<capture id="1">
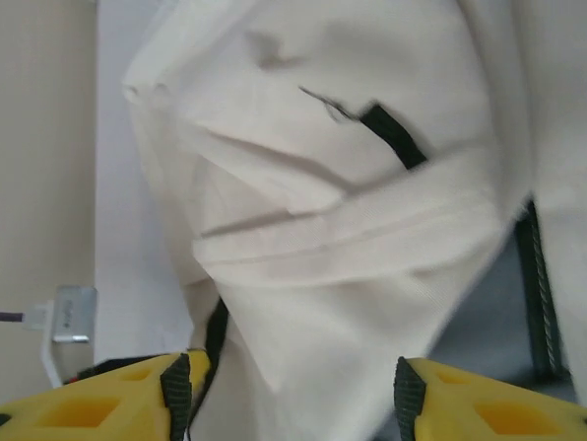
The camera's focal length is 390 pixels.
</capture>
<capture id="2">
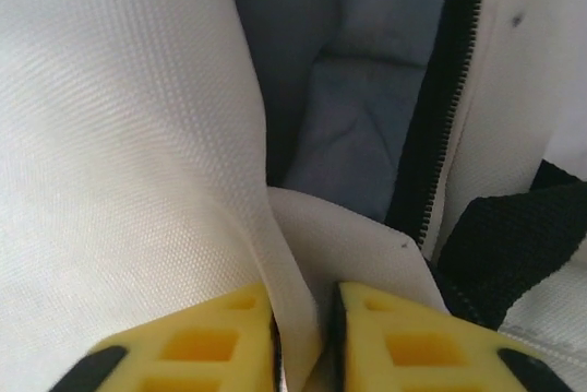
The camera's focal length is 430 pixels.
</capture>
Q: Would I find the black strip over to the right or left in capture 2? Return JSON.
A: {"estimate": "right"}
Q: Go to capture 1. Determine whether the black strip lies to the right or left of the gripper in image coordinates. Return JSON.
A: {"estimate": "right"}
